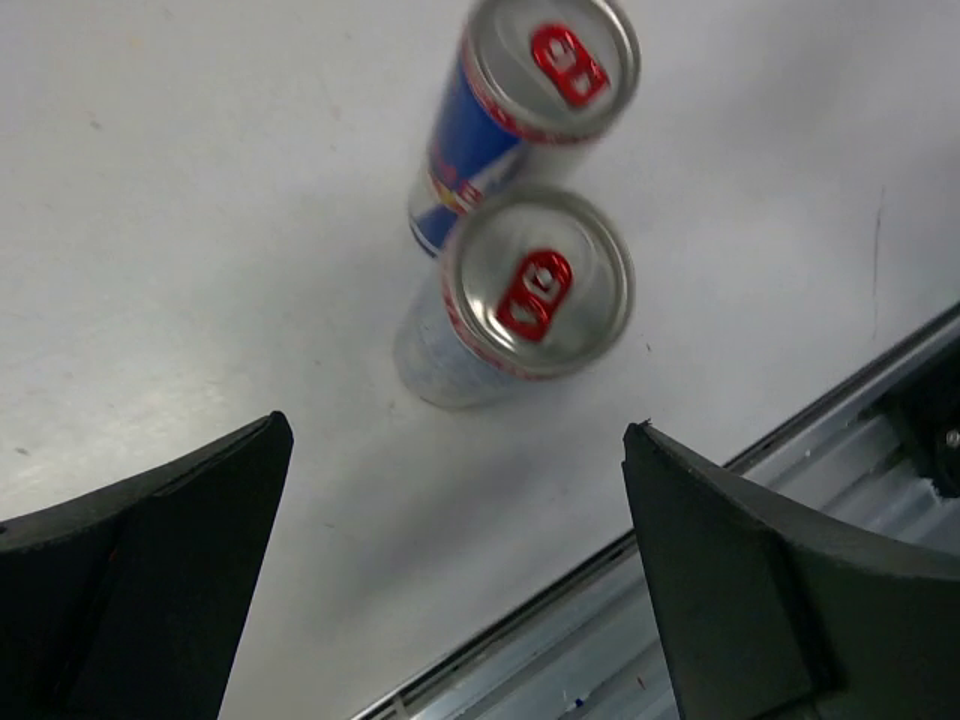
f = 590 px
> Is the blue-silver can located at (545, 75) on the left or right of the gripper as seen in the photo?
Right
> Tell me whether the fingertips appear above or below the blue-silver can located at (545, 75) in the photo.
Below
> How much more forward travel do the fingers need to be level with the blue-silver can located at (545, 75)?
3.5 in
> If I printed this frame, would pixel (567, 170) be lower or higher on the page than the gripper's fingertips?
Higher
